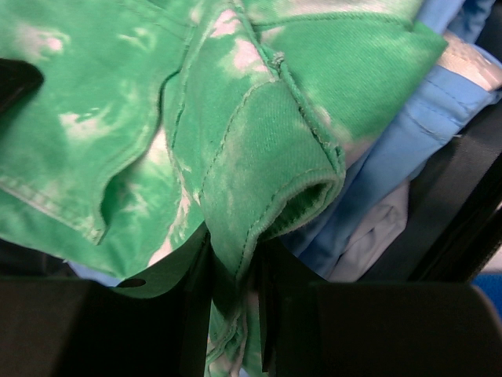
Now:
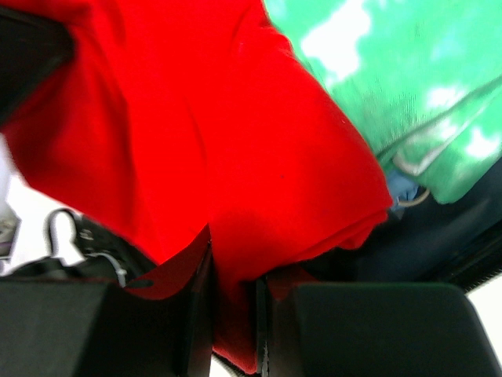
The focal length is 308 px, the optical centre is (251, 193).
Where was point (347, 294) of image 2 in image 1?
on the gripper
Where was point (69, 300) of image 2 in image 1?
on the gripper
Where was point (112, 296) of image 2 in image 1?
on the gripper
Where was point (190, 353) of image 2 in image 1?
on the gripper
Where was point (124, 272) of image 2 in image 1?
out of view
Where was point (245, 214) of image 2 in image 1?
moved
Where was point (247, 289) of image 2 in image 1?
moved
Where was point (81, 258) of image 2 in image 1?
out of view
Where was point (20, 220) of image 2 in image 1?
out of view
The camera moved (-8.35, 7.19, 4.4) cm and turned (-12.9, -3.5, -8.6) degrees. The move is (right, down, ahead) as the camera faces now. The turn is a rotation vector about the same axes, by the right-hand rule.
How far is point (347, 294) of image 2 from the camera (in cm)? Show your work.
In image 1: it moves with the camera, so can't triangulate
Depth ≈ 3.3 cm
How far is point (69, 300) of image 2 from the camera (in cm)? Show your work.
In image 1: it moves with the camera, so can't triangulate
Depth ≈ 3.2 cm
